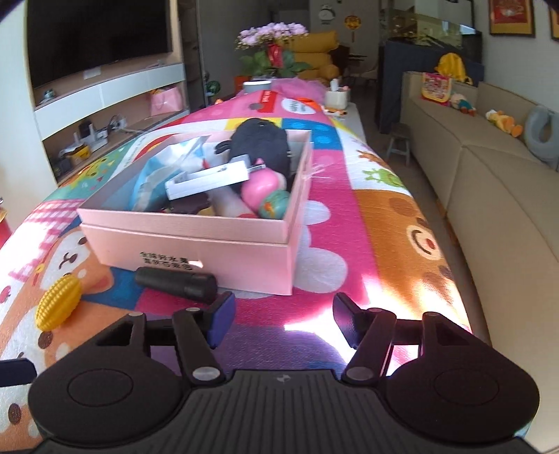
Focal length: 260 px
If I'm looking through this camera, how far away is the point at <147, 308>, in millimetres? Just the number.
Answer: 185
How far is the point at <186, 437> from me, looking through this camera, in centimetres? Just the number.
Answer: 4
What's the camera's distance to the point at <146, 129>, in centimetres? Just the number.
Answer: 187
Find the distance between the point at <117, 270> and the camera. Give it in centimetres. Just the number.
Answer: 22
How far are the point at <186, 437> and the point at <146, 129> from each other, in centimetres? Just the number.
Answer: 236
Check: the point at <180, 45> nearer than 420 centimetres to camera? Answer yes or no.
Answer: yes
